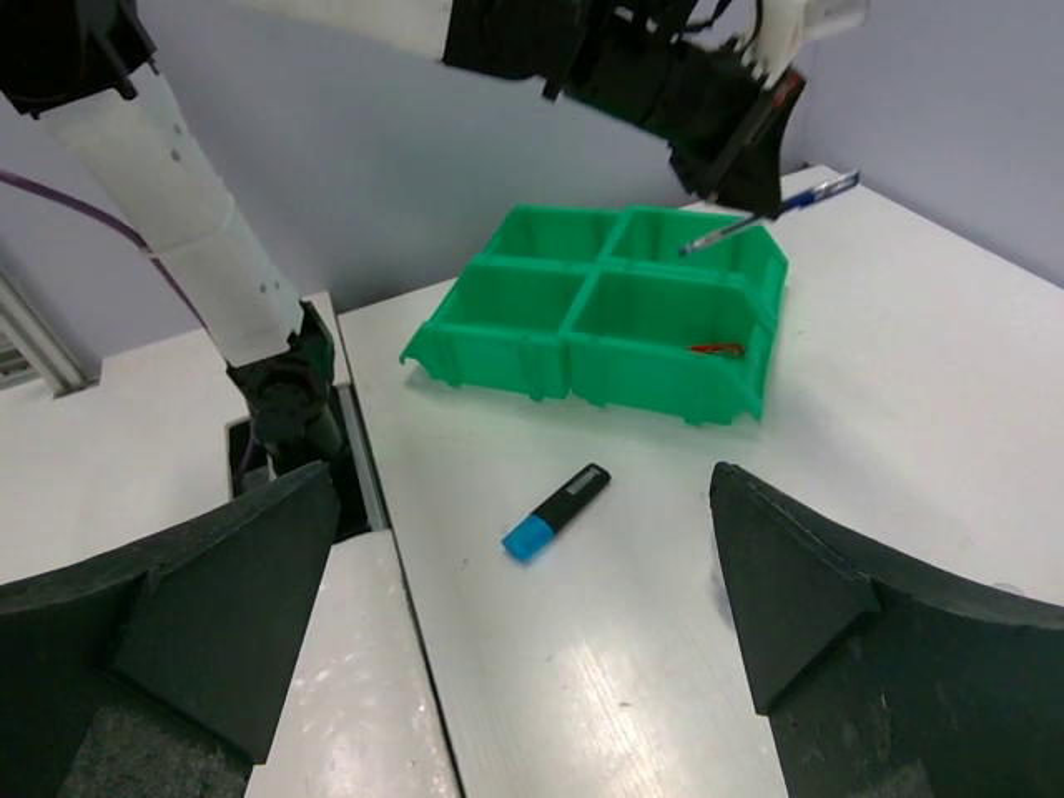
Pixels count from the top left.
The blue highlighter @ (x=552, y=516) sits 506 mm from the camera.
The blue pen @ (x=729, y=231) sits 632 mm from the camera.
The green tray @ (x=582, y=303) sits 592 mm from the camera.
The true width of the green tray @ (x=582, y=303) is 327 mm.
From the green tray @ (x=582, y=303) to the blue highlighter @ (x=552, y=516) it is 198 mm.
